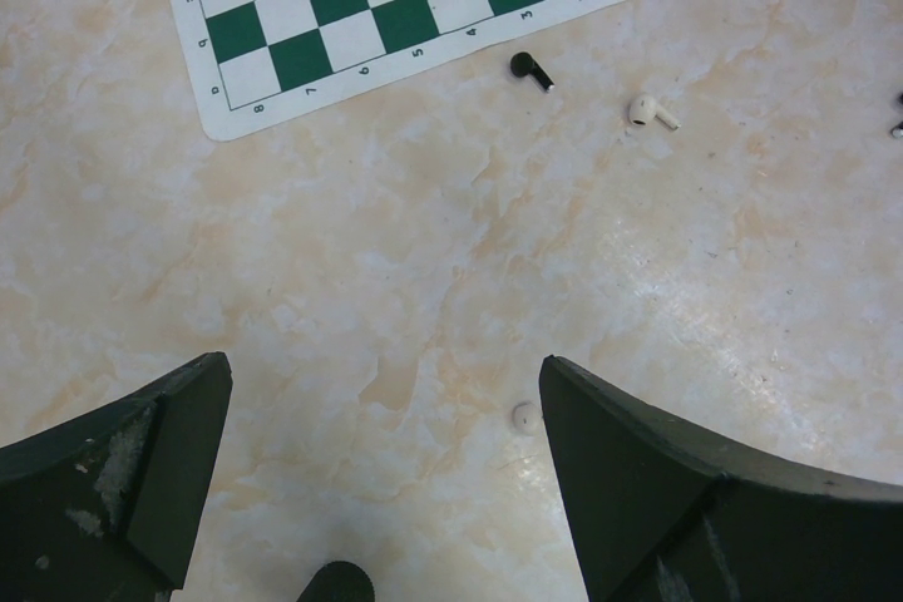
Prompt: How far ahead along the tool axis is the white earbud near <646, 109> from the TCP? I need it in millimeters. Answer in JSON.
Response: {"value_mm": 213}

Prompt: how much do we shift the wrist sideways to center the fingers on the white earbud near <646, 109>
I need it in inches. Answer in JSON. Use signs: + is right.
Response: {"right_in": 6.2}

